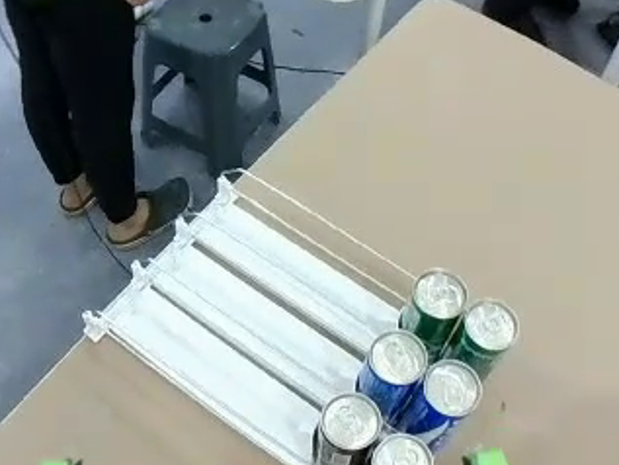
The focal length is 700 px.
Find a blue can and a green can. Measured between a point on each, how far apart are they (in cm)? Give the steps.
Blue can: at (450, 395), depth ≈ 57.3 cm
Green can: at (489, 331), depth ≈ 60.4 cm
Offset in the image plane ≈ 6.6 cm
Depth offset = 60.4 − 57.3 = 3.1 cm
Distance = √(offset in the image plane² + depth offset²) = √(6.6² + 3.1²) = 7.3 cm
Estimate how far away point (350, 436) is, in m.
0.570
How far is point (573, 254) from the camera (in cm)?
81.9
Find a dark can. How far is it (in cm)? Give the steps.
Location: (348, 424)
Edge pixels: (318, 422), (369, 447)
Span in the image = √((369 − 318)² + (447 − 422)²) = 57 px
True span ≈ 4.8 cm
Depth = focal length × true span ÷ span in the image = 700 × 4.8 ÷ 57 = 58.9 cm
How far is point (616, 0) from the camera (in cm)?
254.5
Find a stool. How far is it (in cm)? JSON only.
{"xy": [206, 34], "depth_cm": 168.0}
